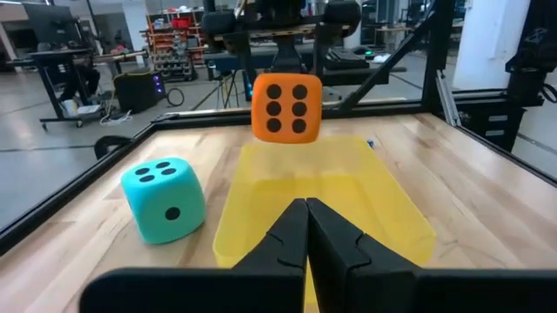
how should the end effector move to reach the orange die at (287,92), relative to itself
left by 0.4 centimetres, then up by 1.7 centimetres, then forward by 23.0 centimetres
Give the along-axis distance from the fingertip plane to the yellow tray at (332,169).
~34.4 centimetres
Tell me which way, left or right, the TCP should go for the yellow tray.
right
Is the teal die at (161,186) on the left or right of the gripper as seen in the photo?
left
